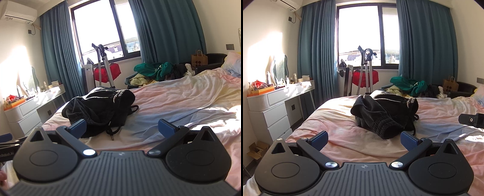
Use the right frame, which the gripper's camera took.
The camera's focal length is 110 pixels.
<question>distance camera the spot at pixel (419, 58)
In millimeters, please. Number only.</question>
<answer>1653</answer>
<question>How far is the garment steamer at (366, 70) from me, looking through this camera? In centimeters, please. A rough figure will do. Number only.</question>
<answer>141</answer>
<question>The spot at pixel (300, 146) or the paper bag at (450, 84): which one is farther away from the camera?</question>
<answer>paper bag at (450, 84)</answer>
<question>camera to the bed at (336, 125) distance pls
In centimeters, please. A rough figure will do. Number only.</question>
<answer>49</answer>
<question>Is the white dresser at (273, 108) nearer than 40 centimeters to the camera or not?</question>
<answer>No.</answer>
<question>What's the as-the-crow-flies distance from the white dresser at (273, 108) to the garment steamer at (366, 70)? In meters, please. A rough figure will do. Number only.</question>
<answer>1.20</answer>
